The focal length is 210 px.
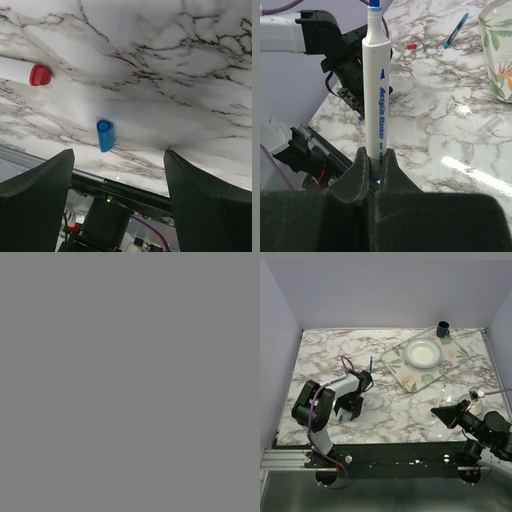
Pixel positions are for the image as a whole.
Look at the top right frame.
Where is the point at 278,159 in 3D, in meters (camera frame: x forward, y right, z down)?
(0.497, -0.259, 0.081)

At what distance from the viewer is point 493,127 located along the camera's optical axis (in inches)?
14.16

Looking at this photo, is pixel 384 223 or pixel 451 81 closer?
pixel 384 223

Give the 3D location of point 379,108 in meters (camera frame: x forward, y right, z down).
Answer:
(0.106, -0.003, -0.009)

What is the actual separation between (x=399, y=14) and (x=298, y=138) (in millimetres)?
589

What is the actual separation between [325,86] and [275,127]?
409 millimetres

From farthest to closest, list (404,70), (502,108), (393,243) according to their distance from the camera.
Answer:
(404,70) → (502,108) → (393,243)

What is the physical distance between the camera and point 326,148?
64.1 centimetres

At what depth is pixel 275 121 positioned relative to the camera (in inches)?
18.65

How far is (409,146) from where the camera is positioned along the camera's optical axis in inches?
17.88

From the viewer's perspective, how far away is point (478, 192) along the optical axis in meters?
0.326

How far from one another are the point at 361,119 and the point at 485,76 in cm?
34.0

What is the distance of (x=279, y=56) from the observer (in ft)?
2.327

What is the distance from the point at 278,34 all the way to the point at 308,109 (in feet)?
1.696

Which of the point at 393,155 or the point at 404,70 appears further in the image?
the point at 404,70

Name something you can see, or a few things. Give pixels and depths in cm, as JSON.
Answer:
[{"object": "white pen", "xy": [377, 89], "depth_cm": 10.0}]

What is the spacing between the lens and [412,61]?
593mm

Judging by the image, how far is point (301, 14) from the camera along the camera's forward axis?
1.141 ft
